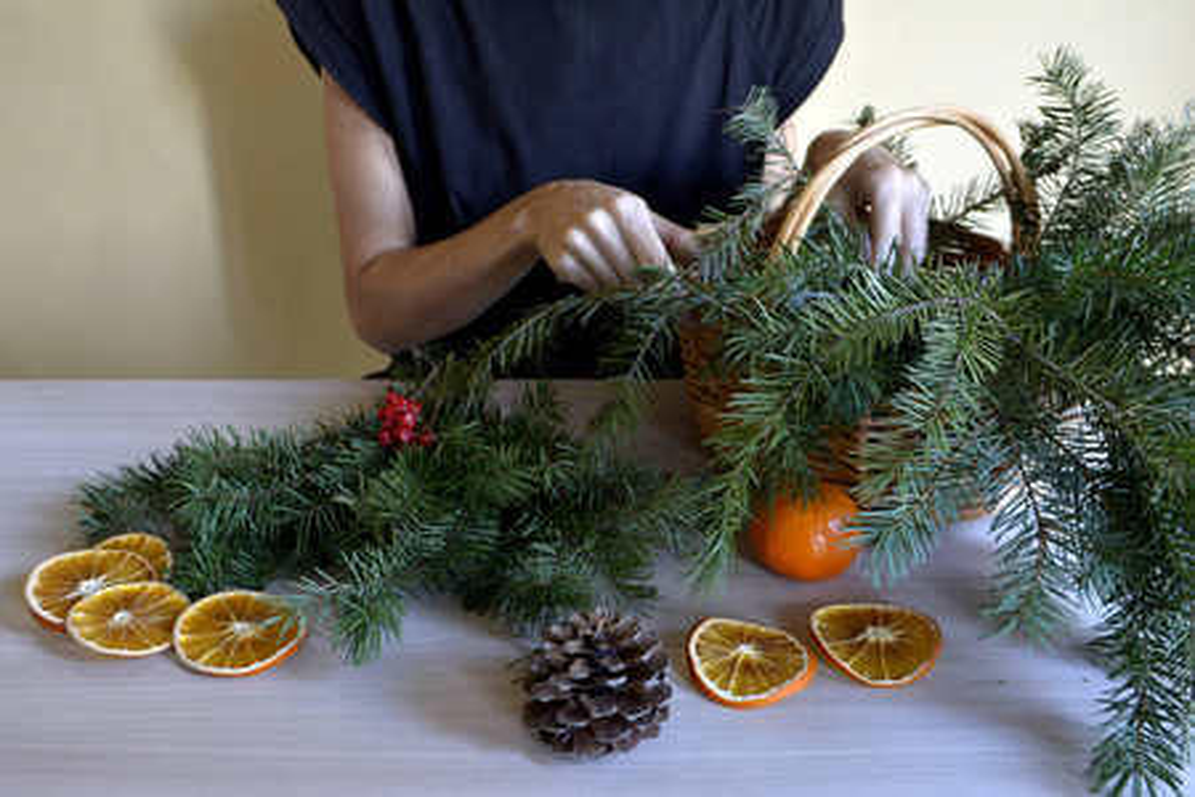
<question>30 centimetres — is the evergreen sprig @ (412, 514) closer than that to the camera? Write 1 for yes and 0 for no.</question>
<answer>0</answer>
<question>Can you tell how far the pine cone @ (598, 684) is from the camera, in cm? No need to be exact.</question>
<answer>64</answer>
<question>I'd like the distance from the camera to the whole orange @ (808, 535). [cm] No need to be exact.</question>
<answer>73</answer>
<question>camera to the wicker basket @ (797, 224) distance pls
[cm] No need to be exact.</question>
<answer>75</answer>
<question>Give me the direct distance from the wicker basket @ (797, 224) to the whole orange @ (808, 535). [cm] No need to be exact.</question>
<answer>18</answer>
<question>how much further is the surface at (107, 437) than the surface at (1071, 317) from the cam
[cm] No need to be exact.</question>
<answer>20</answer>
